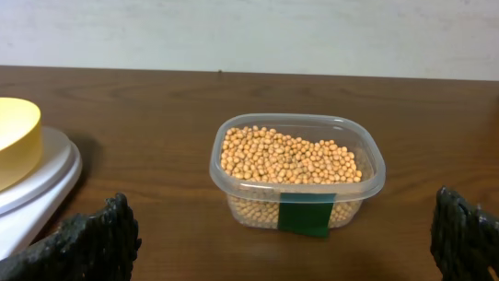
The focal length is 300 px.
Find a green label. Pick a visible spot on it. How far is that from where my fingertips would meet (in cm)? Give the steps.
Where the fingertips would meet: at (276, 228), depth: about 9.5 cm
Green label: at (303, 217), depth: about 26.8 cm
Forward = object depth - fingertip depth = 26.8 - 9.5 = 17.3 cm
Right of the fingertips: about 2.4 cm
Down from the fingertips: about 5.4 cm
Total distance = sqrt(forward^2 + right^2 + down^2) = sqrt(17.3^2 + 2.4^2 + 5.4^2) = 18.3 cm
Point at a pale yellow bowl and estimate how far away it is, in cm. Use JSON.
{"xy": [13, 114], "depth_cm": 30.3}
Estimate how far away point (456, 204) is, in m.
0.081
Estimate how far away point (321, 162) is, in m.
0.309
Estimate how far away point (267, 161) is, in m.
0.285
